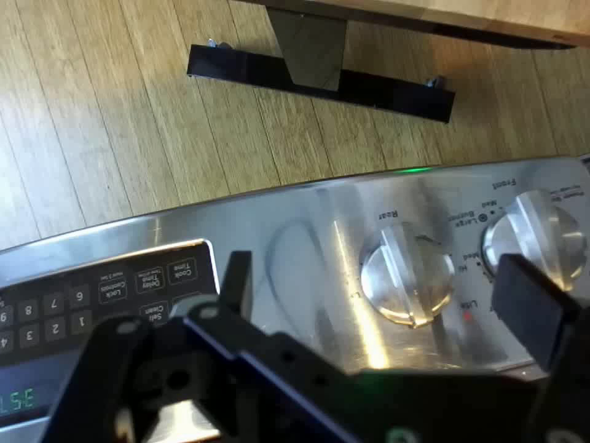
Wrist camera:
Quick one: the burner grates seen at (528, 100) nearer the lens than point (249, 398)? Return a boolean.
I can't find the burner grates in this picture.

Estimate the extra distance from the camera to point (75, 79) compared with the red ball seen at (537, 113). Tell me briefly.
I can't spot any red ball.

